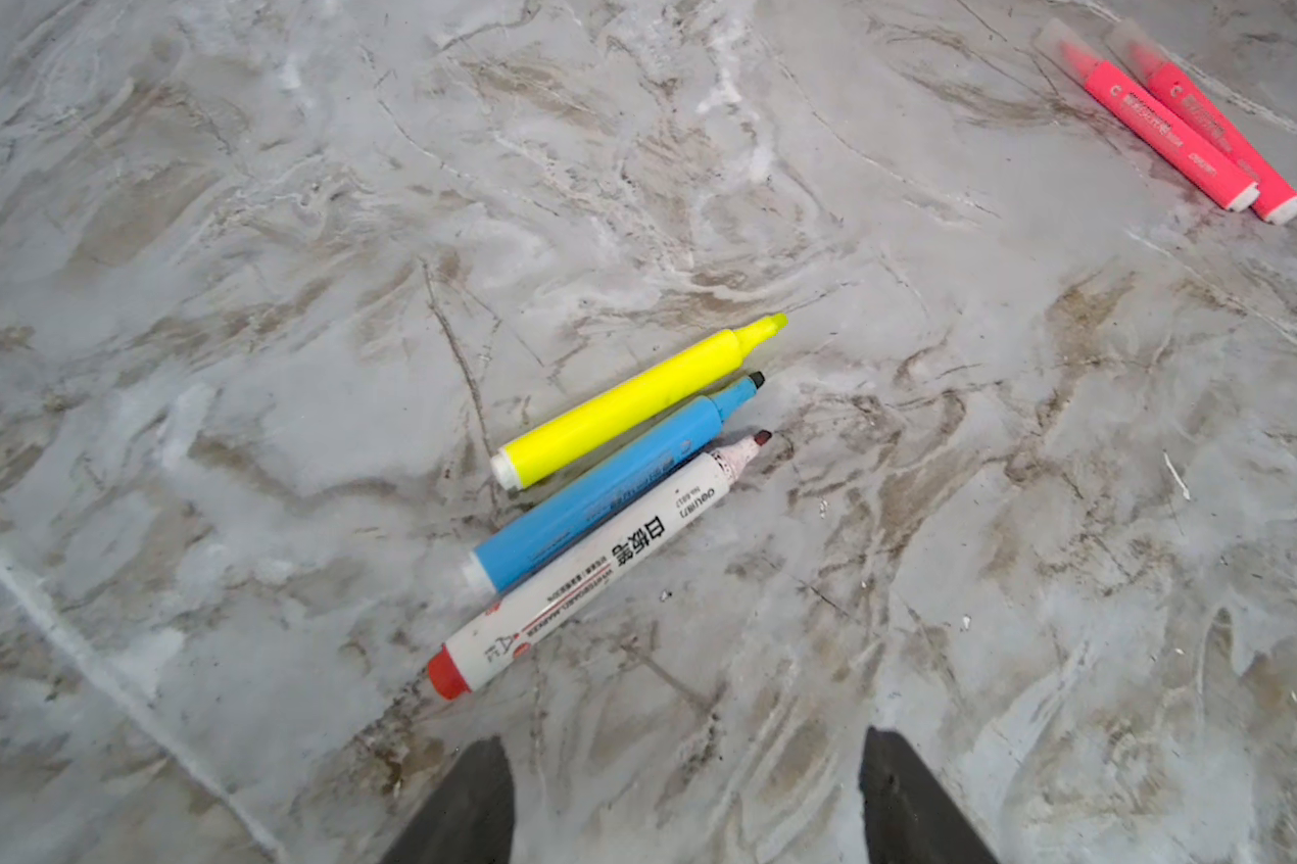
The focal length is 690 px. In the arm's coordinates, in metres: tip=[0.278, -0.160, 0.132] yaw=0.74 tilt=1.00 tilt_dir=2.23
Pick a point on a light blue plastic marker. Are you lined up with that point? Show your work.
Light blue plastic marker: at (537, 537)
Going straight down, the gripper lands at: (638, 790)
Offset right in the picture ≈ -0.036 m
Offset up in the picture ≈ 0.065 m
Picture right, in the arm's axes = (cos(yaw), sin(yaw)) = (cos(0.74), sin(0.74)) = (0.738, 0.674)
Picture up, in the arm's axes = (-sin(yaw), cos(yaw)) = (-0.674, 0.738)
Move = offset right × picture right + offset up × picture up = -0.036 × (0.738, 0.674) + 0.065 × (-0.674, 0.738) = (-0.070, 0.024) m
Target = tip + move = (0.278, -0.160) + (-0.070, 0.024) = (0.208, -0.136) m
Length of the move = √((-0.070)² + 0.024²) = 0.074 m
Lined up (within 0.02 m)? 0.074 ≥ 0.02, so no
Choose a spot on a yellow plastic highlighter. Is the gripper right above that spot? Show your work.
Yellow plastic highlighter: at (619, 410)
Going straight down, the gripper lands at: (638, 790)
Offset right in the picture ≈ -0.012 m
Offset up in the picture ≈ 0.110 m
Picture right, in the arm's axes = (cos(yaw), sin(yaw)) = (cos(0.74), sin(0.74)) = (0.738, 0.674)
Picture up, in the arm's axes = (-sin(yaw), cos(yaw)) = (-0.674, 0.738)
Move = offset right × picture right + offset up × picture up = -0.012 × (0.738, 0.674) + 0.110 × (-0.674, 0.738) = (-0.083, 0.073) m
Target = tip + move = (0.278, -0.160) + (-0.083, 0.073) = (0.195, -0.087) m
Length of the move = √((-0.083)² + 0.073²) = 0.111 m
Lined up (within 0.02 m)? 0.111 ≥ 0.02, so no
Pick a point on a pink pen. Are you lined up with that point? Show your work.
Pink pen: at (1137, 47)
Going straight down, the gripper lands at: (638, 790)
Offset right in the picture ≈ 0.260 m
Offset up in the picture ≈ 0.335 m
Picture right, in the arm's axes = (cos(yaw), sin(yaw)) = (cos(0.74), sin(0.74)) = (0.738, 0.674)
Picture up, in the arm's axes = (-sin(yaw), cos(yaw)) = (-0.674, 0.738)
Move = offset right × picture right + offset up × picture up = 0.260 × (0.738, 0.674) + 0.335 × (-0.674, 0.738) = (-0.034, 0.422) m
Target = tip + move = (0.278, -0.160) + (-0.034, 0.422) = (0.244, 0.262) m
Length of the move = √((-0.034)² + 0.422²) = 0.423 m
Lined up (within 0.02 m)? 0.423 ≥ 0.02, so no
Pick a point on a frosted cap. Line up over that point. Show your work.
Frosted cap: at (1062, 43)
Going straight down, the gripper lands at: (638, 790)
Offset right in the picture ≈ 0.218 m
Offset up in the picture ≈ 0.336 m
Picture right, in the arm's axes = (cos(yaw), sin(yaw)) = (cos(0.74), sin(0.74)) = (0.738, 0.674)
Picture up, in the arm's axes = (-sin(yaw), cos(yaw)) = (-0.674, 0.738)
Move = offset right × picture right + offset up × picture up = 0.218 × (0.738, 0.674) + 0.336 × (-0.674, 0.738) = (-0.066, 0.395) m
Target = tip + move = (0.278, -0.160) + (-0.066, 0.395) = (0.212, 0.235) m
Length of the move = √((-0.066)² + 0.395²) = 0.400 m
Lined up before moving (within 0.02 m)? 0.400 ≥ 0.02, so no
